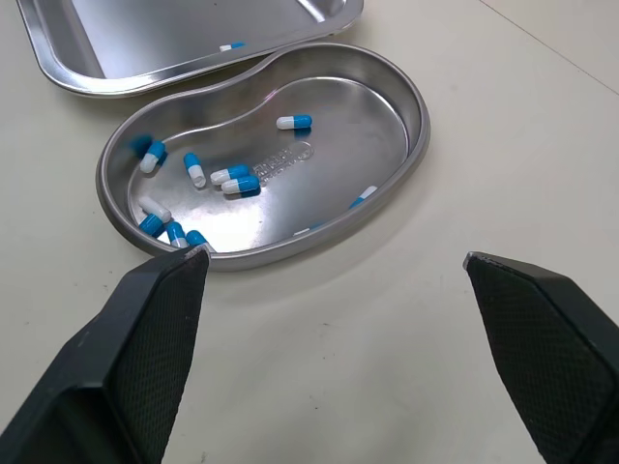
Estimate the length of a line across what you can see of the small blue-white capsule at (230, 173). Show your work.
Actual size ≈ 2.1 cm
Edge pixels: (211, 180), (247, 168)
Size in pixels = √((247 - 211)² + (180 - 168)²) = 38 px
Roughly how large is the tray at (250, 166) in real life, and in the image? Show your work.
Actual size ≈ 17.1 cm
Edge pixels: (112, 223), (421, 98)
Size in pixels = √((421 - 112)² + (223 - 98)²) = 333 px
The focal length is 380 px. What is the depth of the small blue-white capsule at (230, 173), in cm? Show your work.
Distance from the camera = focal length · actual size / size in pixels = 380 · 2.1 / 38 = 21.0 cm
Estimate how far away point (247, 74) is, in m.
0.213
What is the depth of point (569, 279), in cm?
7.4
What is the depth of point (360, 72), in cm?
23.9
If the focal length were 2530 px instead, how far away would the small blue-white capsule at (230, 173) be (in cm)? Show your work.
Distance from the camera = focal length · actual size / size in pixels = 2530 · 2.1 / 38 = 139.8 cm
